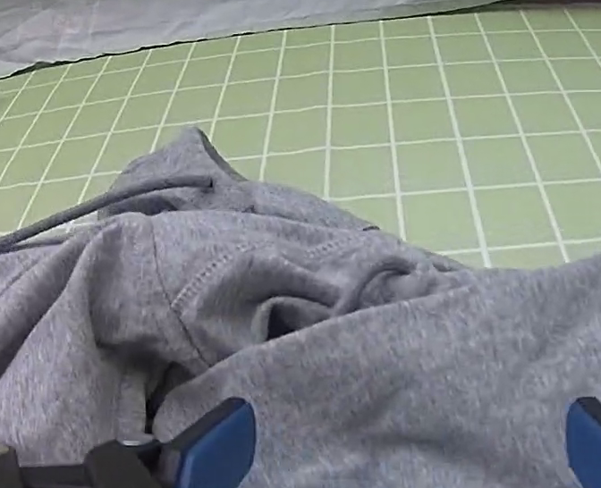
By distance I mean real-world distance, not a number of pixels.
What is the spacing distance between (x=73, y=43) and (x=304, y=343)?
448 millimetres

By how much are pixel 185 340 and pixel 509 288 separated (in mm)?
110

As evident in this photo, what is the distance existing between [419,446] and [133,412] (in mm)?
102

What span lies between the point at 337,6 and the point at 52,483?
48.2 centimetres

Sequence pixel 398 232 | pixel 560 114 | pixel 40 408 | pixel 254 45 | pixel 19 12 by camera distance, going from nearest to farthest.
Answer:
pixel 40 408, pixel 398 232, pixel 560 114, pixel 254 45, pixel 19 12

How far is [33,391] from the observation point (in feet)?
0.691

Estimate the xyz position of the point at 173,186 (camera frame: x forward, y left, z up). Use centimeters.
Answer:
(31.3, 6.1, 2.7)

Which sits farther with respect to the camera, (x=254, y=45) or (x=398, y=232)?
(x=254, y=45)

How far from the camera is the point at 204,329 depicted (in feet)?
0.715

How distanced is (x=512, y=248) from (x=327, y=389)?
0.139 m

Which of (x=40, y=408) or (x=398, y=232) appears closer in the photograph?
(x=40, y=408)

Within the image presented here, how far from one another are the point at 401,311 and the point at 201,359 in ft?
0.228

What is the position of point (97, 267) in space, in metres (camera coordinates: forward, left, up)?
(0.227, 0.072, -0.008)

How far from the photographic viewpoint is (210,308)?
0.219 m

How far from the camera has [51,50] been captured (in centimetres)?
55.2

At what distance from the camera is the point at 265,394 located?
21.5 cm

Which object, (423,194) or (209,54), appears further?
(209,54)

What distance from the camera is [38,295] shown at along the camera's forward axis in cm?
23.2

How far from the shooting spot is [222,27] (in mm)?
529

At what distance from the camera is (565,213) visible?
1.047 ft

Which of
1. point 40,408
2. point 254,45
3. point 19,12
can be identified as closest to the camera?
point 40,408

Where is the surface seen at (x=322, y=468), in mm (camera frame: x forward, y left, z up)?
(215, -6, -75)

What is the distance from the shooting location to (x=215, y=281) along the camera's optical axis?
219 millimetres
